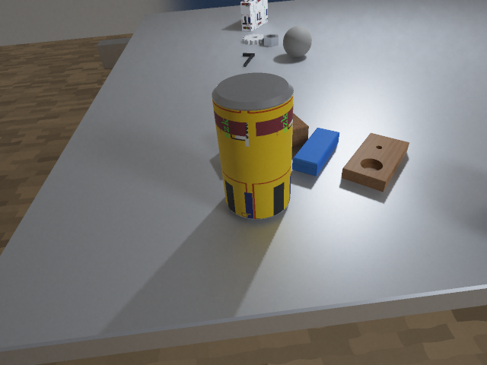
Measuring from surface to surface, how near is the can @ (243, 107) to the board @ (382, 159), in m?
0.063

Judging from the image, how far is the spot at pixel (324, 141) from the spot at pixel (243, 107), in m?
0.173

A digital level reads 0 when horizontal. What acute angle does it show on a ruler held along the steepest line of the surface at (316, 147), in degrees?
0

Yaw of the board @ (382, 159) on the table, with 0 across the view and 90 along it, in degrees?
54

